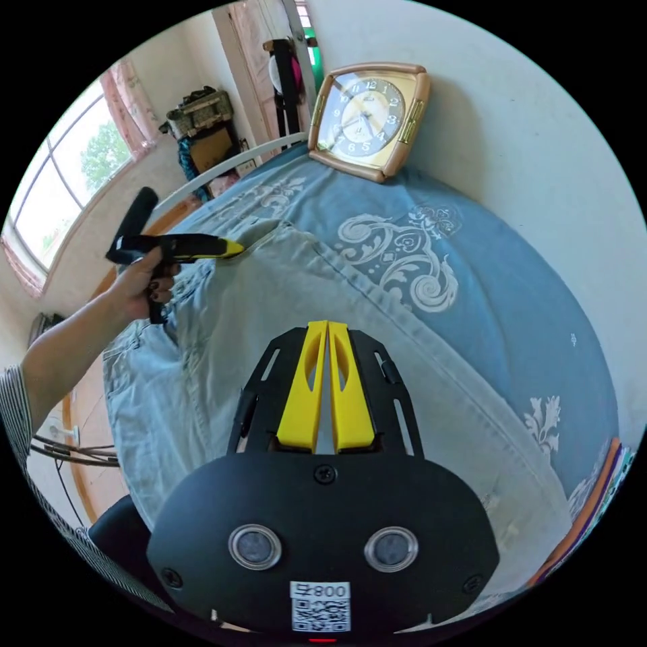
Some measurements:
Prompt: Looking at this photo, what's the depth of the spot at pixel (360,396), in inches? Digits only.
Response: 2.9

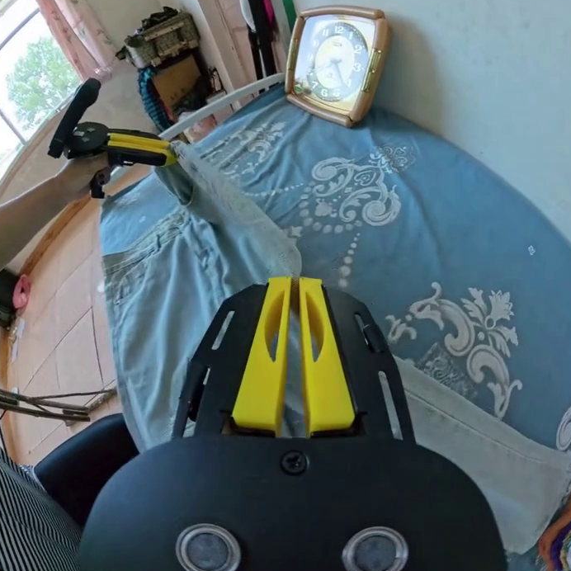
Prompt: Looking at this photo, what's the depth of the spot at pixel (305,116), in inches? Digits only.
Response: 26.0

